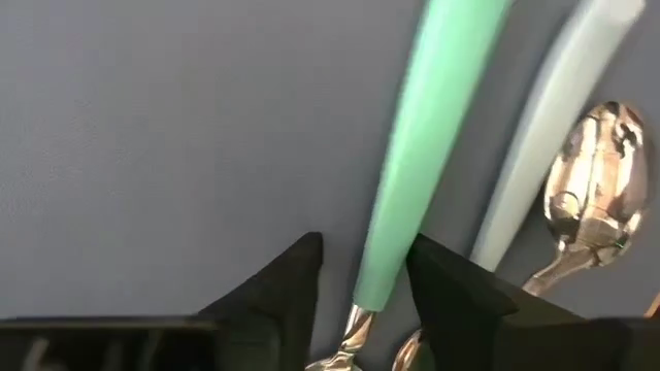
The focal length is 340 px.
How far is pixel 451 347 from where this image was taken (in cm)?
7.5

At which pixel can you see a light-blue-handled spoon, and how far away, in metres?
(551, 134), 0.093 metres

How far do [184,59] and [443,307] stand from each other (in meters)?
0.087

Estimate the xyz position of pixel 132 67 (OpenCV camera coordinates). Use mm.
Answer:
(-50, -30, 83)

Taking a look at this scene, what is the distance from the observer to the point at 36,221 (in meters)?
0.093

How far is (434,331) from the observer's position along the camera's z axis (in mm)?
83

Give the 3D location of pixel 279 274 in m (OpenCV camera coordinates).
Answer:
(-0.012, 0.019, 0.074)

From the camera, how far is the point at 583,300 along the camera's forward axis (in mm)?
121

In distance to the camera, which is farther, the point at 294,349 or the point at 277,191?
the point at 277,191

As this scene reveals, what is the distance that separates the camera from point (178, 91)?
86 millimetres

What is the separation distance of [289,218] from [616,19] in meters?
0.100

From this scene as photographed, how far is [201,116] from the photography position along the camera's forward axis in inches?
3.47

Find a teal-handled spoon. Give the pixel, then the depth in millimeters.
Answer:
(423, 155), 88 millimeters

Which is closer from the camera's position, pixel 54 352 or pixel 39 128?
pixel 54 352

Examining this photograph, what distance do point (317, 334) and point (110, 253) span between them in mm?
70

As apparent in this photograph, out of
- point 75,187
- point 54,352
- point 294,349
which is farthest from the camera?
point 75,187

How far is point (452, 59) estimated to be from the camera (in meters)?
0.079

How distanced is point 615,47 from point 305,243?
9.8 cm

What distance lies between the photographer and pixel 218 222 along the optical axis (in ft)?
0.323
